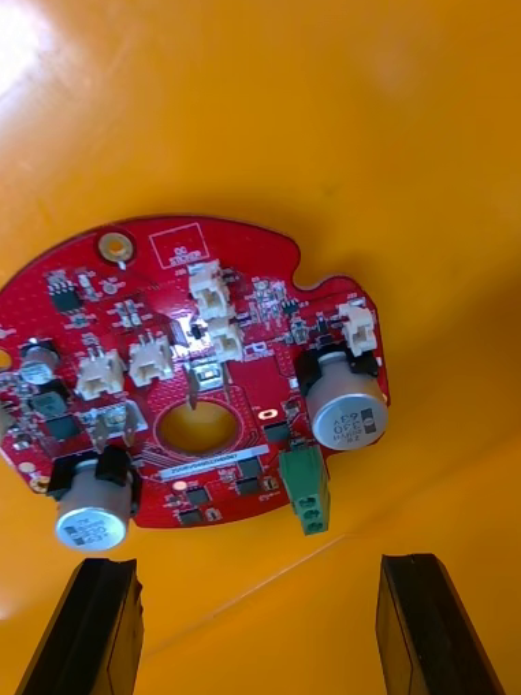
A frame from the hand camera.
Input: Is the gap between the camera and the round red circuit board at (190, 376) smaller than 0.21m?
Output: Yes
Input: I want the one farther from the camera, the surface at (509, 344) or the surface at (167, 639).
Output: surface at (167, 639)
Input: Give me the depth of the surface at (263, 478). I need it in meters. A rough figure will do. Digits only.
Output: 0.14
Input: What depth would a depth sensor at the camera report for the surface at (209, 278) (meters)? A rough figure will do. Digits only.
Output: 0.10
Input: Please tell me whether the surface at (163, 327) or the surface at (457, 614) is farther from the camera.
Output: surface at (163, 327)
Input: The surface at (447, 64) — depth (meters)? A rough figure will do. Digits only.
Output: 0.10
Input: Please determine how far apart the round red circuit board at (190, 376) and the surface at (263, 478) are. I need it in meters. A rough figure will do. Digits only.
Output: 0.04
